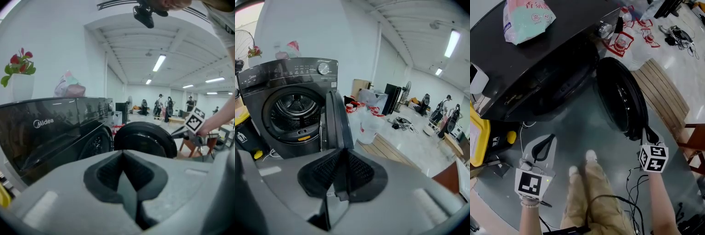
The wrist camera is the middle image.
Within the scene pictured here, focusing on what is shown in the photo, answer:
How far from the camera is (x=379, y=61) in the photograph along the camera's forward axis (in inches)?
63.55

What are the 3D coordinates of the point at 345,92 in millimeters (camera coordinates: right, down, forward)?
(-139, -509, 1352)

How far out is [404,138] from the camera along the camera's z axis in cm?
141.5

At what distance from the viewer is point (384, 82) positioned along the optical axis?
2244mm

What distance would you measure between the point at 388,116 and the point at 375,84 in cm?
111.1

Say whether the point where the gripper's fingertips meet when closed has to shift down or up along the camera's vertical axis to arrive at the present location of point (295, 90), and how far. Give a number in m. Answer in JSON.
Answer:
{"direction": "up", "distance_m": 0.190}

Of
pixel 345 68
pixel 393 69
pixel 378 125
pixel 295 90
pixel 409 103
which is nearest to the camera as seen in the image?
pixel 295 90

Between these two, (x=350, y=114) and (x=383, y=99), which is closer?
(x=350, y=114)

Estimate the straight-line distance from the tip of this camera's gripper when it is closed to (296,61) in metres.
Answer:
0.414

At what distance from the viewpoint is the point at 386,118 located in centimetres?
205.9

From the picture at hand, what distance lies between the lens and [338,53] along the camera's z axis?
86.5cm

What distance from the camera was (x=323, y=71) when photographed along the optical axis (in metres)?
0.306

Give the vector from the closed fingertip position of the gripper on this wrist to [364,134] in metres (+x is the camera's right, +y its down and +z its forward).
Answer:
(0.161, 0.150, 0.718)

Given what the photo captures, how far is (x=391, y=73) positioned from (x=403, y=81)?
1.644 meters

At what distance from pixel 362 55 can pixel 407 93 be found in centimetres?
274.3

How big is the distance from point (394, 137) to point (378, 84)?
1634mm

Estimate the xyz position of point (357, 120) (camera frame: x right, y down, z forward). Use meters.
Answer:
(0.042, 0.022, 0.608)

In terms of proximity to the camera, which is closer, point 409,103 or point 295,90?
point 295,90

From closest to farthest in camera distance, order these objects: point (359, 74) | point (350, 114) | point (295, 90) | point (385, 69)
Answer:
point (295, 90) → point (350, 114) → point (359, 74) → point (385, 69)

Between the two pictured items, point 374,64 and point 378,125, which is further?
point 374,64

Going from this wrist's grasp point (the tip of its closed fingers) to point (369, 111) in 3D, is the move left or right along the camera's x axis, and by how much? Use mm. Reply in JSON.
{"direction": "right", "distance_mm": 226}

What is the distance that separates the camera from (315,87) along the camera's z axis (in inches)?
13.30

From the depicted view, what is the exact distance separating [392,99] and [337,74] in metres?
1.994

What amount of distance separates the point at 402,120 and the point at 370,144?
1.566 metres

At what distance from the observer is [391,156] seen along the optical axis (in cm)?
92.0

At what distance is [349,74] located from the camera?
3.894 feet

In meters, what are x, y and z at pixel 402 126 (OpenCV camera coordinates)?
(1.409, 0.238, 1.740)
